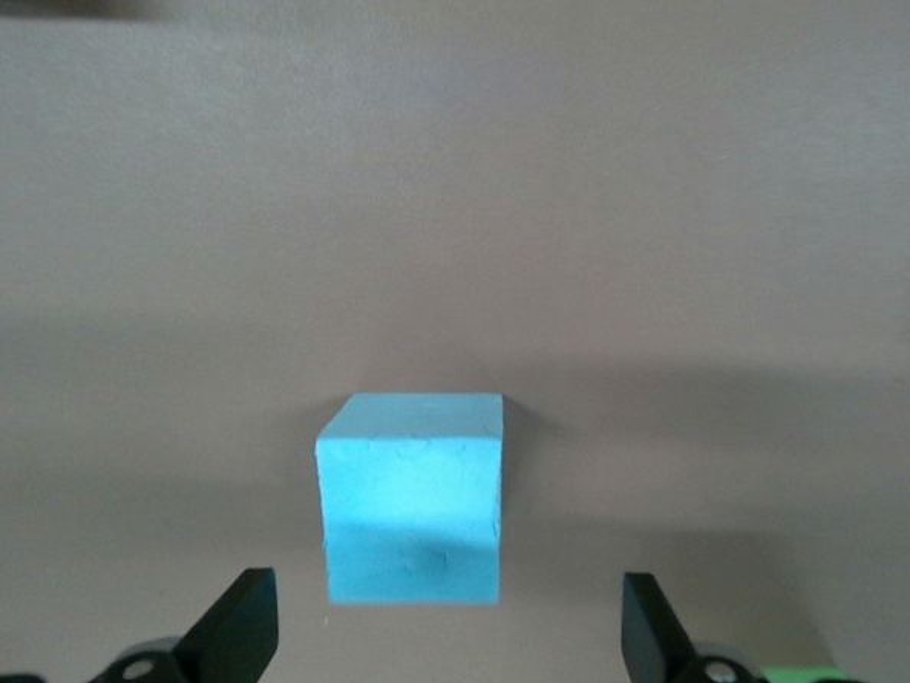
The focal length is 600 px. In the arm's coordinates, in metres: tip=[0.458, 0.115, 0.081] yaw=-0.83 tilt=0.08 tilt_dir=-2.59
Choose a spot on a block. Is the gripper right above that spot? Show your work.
Block: at (406, 460)
Where the gripper would land: (459, 546)
Error right in the image ≈ -0.015 m
Error up in the image ≈ 0.029 m
Image right, in the arm's axes = (cos(yaw), sin(yaw)) = (cos(-0.83), sin(-0.83)) = (0.675, -0.738)
Image up, in the arm's axes = (-sin(yaw), cos(yaw)) = (0.738, 0.675)
Move = error right × image right + error up × image up = -0.015 × (0.675, -0.738) + 0.029 × (0.738, 0.675) = (0.011, 0.031) m
New position = tip + move = (0.458, 0.115) + (0.011, 0.031) = (0.469, 0.146) m
Distance to move = √(0.011² + 0.031²) = 0.033 m
Lined up (within 0.02 m)? 0.033 ≥ 0.02, so no
